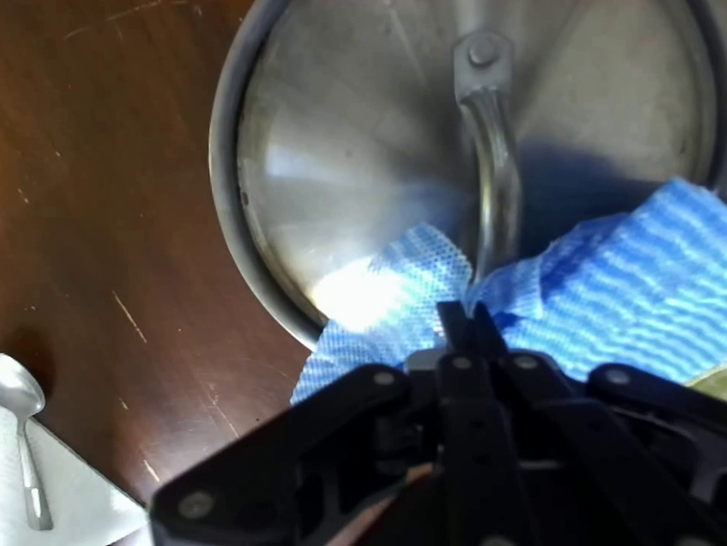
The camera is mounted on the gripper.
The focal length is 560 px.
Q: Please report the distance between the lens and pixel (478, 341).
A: About 139 mm
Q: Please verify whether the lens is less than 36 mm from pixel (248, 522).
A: No
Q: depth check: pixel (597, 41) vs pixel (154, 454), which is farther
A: Pixel (154, 454)
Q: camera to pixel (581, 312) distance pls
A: About 166 mm
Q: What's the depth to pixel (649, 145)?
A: About 196 mm
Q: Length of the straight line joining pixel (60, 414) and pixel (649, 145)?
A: About 358 mm
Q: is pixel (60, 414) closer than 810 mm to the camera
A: Yes
